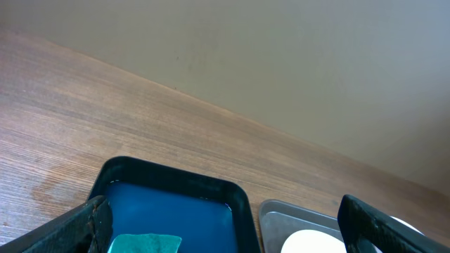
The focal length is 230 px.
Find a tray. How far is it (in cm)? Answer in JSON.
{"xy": [171, 201], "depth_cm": 30.1}
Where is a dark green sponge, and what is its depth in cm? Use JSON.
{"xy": [159, 241], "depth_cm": 21.9}
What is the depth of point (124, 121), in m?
0.406
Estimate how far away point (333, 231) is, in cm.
39.2
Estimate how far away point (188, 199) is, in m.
0.314
